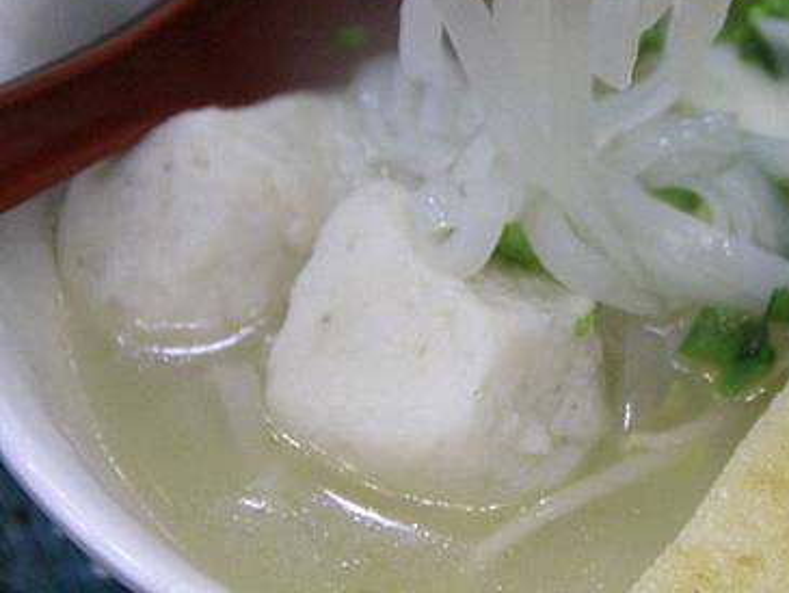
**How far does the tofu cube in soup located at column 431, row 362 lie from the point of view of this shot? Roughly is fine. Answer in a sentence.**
The tofu cube in soup located at column 431, row 362 sits about 256 millimetres away.

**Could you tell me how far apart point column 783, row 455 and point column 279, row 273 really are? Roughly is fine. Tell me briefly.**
Somewhere around 66 millimetres.

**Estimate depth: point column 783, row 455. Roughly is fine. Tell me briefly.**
253 millimetres or so.

